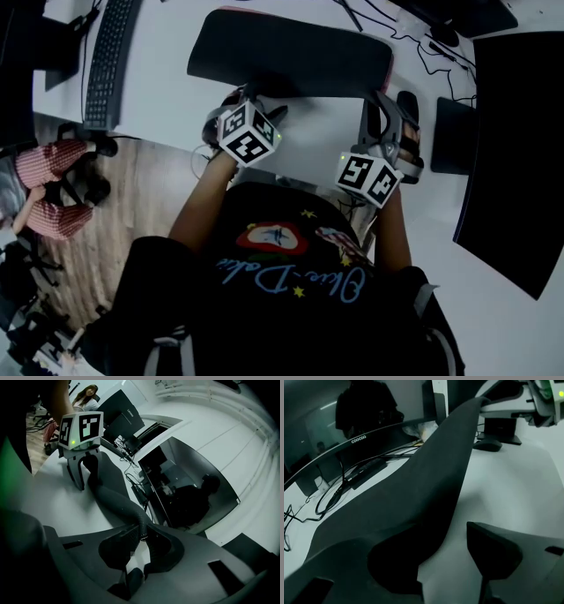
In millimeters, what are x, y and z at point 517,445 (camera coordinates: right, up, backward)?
(371, 179, -244)

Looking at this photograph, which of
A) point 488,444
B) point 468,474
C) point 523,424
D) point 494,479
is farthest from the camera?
point 523,424

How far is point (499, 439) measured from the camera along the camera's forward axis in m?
0.29

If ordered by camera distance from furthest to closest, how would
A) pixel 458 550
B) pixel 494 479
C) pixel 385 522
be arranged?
pixel 494 479, pixel 385 522, pixel 458 550

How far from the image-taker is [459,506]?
5.52 inches

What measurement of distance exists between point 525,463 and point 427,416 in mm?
382

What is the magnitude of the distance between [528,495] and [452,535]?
0.15m

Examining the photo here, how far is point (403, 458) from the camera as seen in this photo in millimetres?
329

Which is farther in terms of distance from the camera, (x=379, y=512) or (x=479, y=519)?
(x=379, y=512)

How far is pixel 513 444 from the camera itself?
25.5cm

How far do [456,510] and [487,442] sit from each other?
26.8 centimetres

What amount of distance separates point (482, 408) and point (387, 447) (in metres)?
0.38

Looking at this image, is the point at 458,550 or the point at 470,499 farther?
the point at 470,499

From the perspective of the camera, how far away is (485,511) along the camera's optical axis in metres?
0.12

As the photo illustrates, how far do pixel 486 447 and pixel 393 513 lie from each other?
0.32 metres

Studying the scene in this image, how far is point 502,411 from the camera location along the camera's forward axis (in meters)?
0.08

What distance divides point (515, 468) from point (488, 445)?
0.13m

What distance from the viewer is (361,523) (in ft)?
0.47

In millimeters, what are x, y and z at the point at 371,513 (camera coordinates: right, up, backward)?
(-84, -35, -150)

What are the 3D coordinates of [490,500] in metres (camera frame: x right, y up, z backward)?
(0.104, -0.017, -0.130)

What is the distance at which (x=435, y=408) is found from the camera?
0.992 ft

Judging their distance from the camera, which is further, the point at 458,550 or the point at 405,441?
the point at 405,441

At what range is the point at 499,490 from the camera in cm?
13.7
